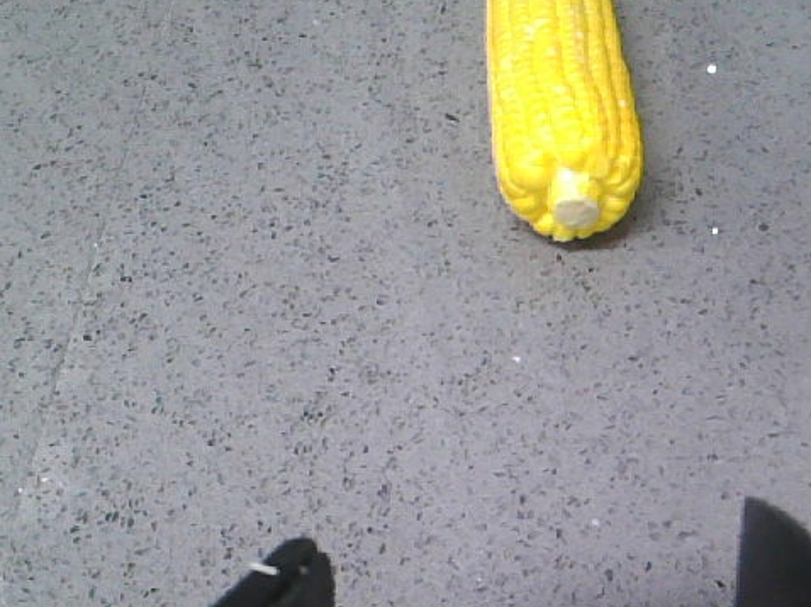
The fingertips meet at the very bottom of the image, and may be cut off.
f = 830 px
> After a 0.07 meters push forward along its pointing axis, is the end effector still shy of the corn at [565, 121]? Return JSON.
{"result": true}
